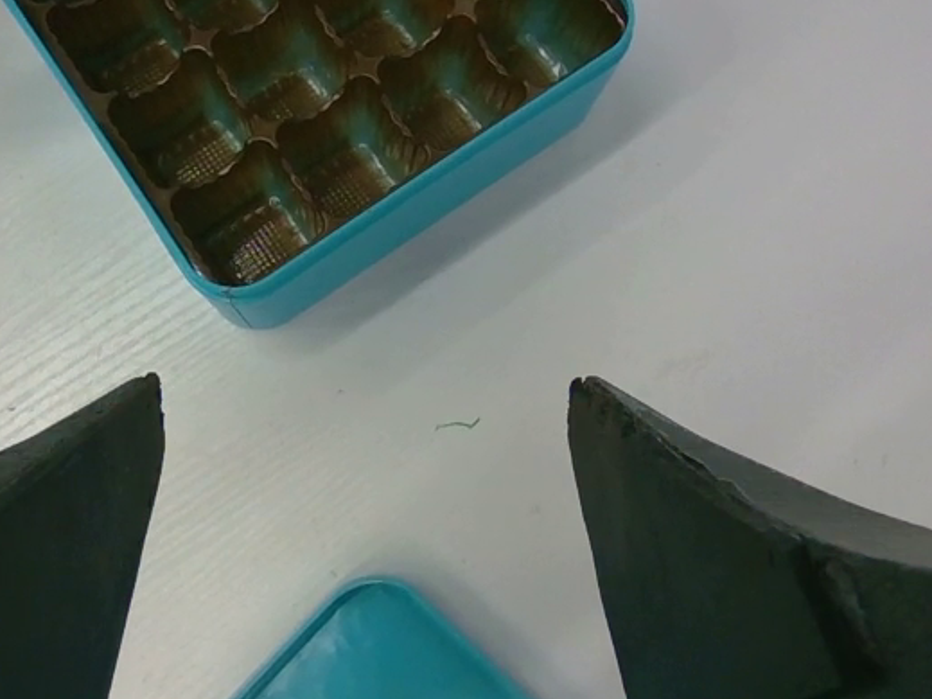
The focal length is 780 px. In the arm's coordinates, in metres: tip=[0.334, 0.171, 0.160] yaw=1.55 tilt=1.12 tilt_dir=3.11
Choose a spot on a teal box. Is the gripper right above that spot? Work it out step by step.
Teal box: pixel (304, 27)
Going straight down, the gripper lands at: (358, 438)
Error right in the picture ≈ -0.021 m
Error up in the picture ≈ 0.156 m
Picture right, in the arm's axes = (cos(yaw), sin(yaw)) = (cos(1.55), sin(1.55)) = (0.021, 1.000)
Picture up, in the arm's axes = (-sin(yaw), cos(yaw)) = (-1.000, 0.021)
Move = error right × picture right + error up × picture up = -0.021 × (0.021, 1.000) + 0.156 × (-1.000, 0.021) = (-0.156, -0.018) m
New position = tip + move = (0.334, 0.171) + (-0.156, -0.018) = (0.178, 0.153) m
Distance to move = √((-0.156)² + (-0.018)²) = 0.157 m
Lined up (within 0.02 m)? 0.157 ≥ 0.02, so no
